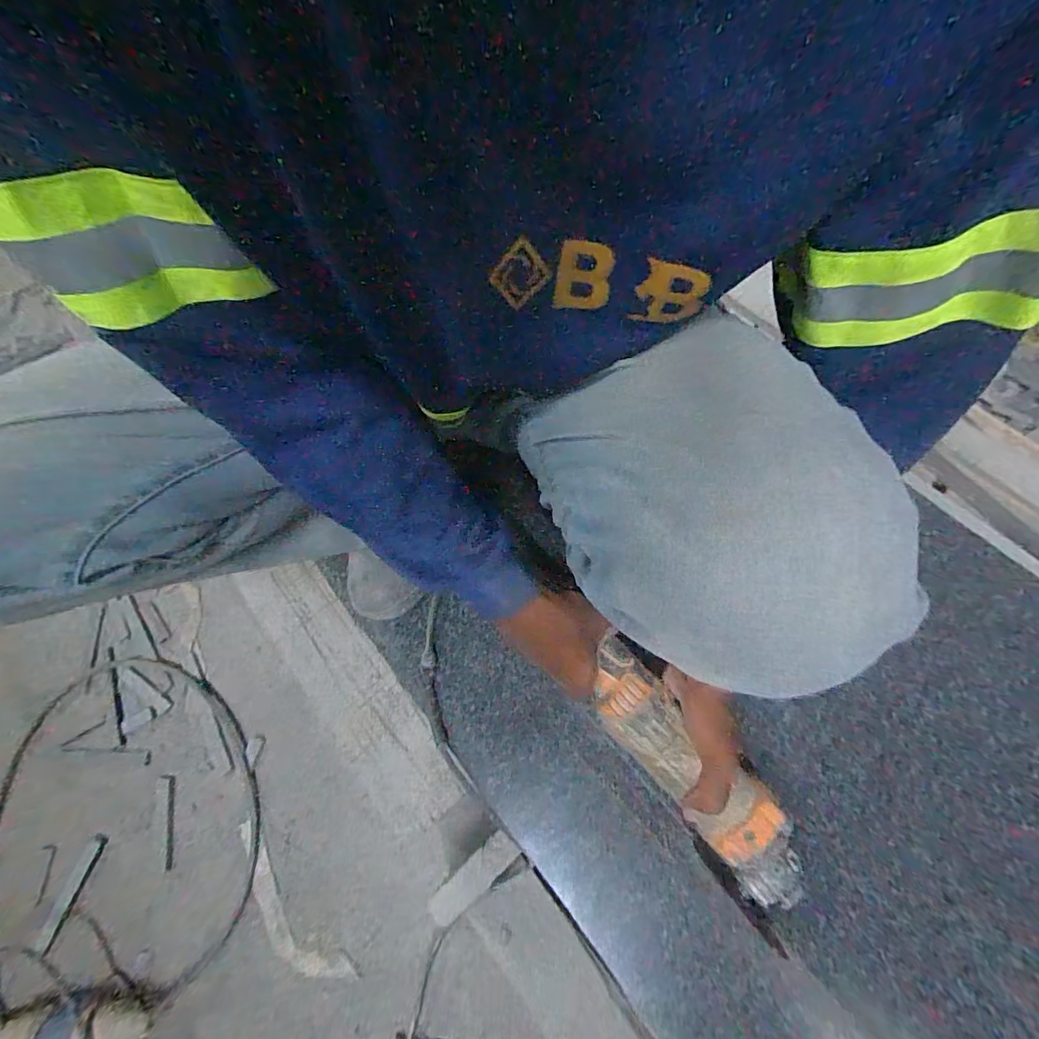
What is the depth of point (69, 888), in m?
0.589
